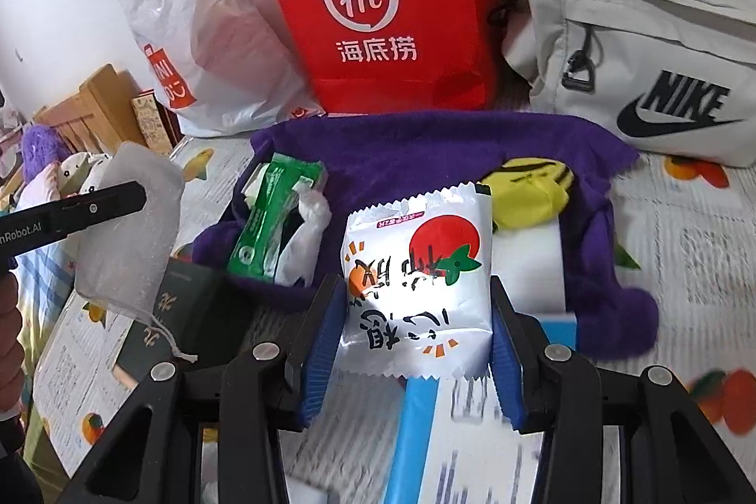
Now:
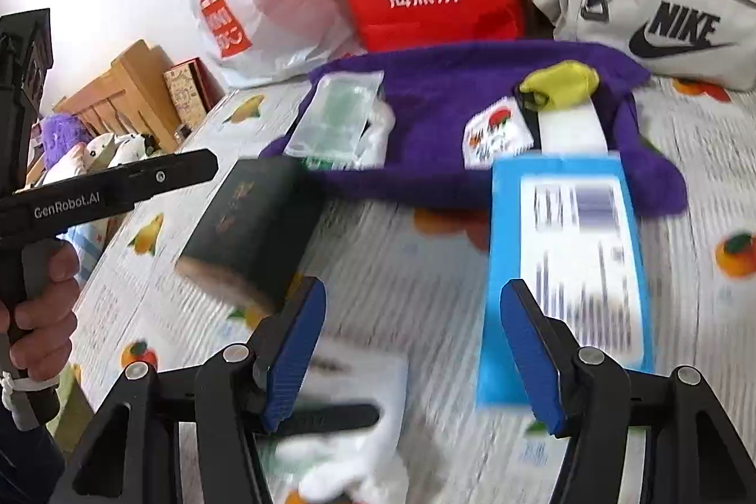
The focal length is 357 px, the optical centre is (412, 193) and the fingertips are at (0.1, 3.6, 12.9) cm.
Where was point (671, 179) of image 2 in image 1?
[641, 317]
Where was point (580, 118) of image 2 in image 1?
[540, 241]
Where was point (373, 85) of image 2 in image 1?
[310, 173]
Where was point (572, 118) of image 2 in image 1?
[531, 240]
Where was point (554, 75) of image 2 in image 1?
[511, 194]
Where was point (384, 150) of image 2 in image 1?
[316, 253]
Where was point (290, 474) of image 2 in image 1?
out of view
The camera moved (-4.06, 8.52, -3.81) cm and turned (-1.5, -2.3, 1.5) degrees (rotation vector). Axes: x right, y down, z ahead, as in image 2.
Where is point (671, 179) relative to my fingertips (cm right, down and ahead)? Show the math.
Same point in image 1: (641, 317)
Lens distortion: too large to triangulate
Depth ~ 22.6 cm
Right of the camera ~ 20.4 cm
Down from the camera ~ -1.1 cm
From the fingertips = (right, down, depth) - fingertips = (20.4, -1.1, 22.6) - (0.1, 3.6, 12.9) = (20.3, -4.7, 9.7) cm
If I closed now, would that point be between the fingertips? no
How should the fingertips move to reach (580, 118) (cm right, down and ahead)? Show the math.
Same point in image 1: (540, 241)
Lens distortion: too large to triangulate
Depth ~ 25.4 cm
Right of the camera ~ 13.2 cm
Down from the camera ~ -5.9 cm
From the fingertips = (right, down, depth) - fingertips = (13.2, -5.9, 25.4) - (0.1, 3.6, 12.9) = (13.1, -9.5, 12.5) cm
If I closed now, would that point be between the fingertips? no
